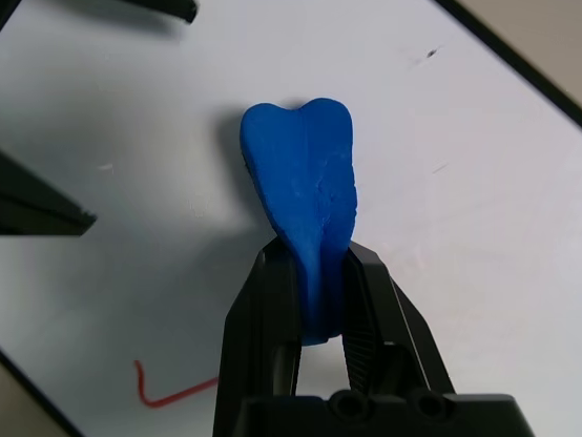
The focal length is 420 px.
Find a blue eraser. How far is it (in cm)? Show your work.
Pixel: (296, 151)
Endpoints: (294, 109), (315, 344)
Size in pixels = √((315 - 294)² + (344 - 109)²) = 236 px
True size ≈ 7.6 cm
Distance = focal length × true size / size in pixels = 420 × 7.6 / 236 = 13.5 cm
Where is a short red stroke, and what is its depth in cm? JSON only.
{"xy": [153, 403], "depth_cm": 17.5}
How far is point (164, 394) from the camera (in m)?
0.175
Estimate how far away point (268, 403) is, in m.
0.066
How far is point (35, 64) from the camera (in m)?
0.169
